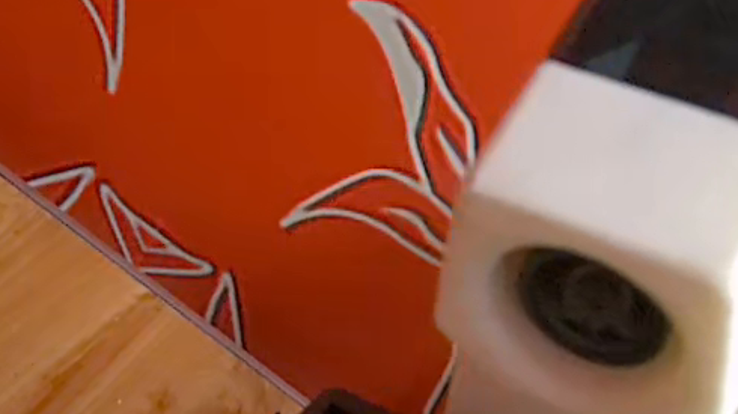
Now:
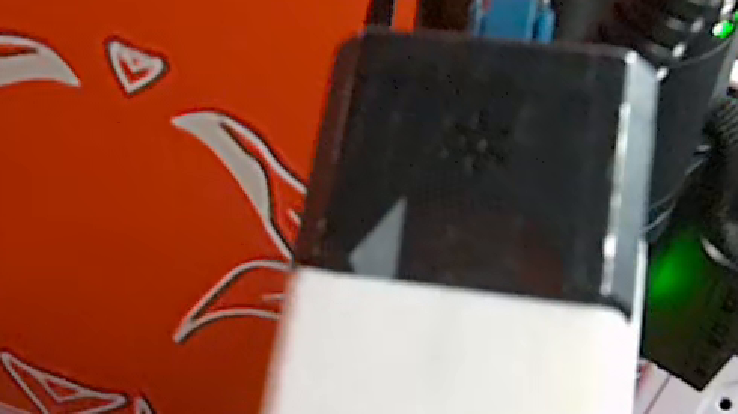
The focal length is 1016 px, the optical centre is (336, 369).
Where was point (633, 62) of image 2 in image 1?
moved
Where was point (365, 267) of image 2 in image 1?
moved
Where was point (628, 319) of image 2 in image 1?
moved
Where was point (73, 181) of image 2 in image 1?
[228, 33]
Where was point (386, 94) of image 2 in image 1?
moved
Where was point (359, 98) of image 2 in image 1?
moved
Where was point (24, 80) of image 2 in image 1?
out of view
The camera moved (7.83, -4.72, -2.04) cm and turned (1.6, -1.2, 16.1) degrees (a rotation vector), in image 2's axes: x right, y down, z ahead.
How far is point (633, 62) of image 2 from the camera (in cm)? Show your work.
In image 1: it moved, so can't triangulate
Depth ≈ 9.8 cm
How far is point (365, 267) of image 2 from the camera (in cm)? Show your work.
In image 1: it moved, so can't triangulate
Depth ≈ 9.9 cm
